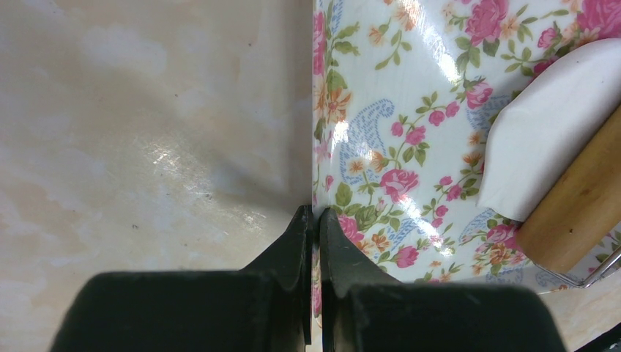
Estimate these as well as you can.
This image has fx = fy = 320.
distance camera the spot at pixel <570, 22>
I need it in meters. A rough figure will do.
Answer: Approximately 0.13 m.
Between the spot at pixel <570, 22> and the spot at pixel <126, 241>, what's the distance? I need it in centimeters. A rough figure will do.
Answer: It's about 21 cm.
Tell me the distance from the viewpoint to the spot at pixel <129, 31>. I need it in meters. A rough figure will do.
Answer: Estimated at 0.10 m.
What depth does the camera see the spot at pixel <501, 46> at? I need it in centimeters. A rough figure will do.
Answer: Estimated at 13 cm.
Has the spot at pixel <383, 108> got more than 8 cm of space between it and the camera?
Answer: yes
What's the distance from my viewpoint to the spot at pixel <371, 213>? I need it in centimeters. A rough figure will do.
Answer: About 16 cm.
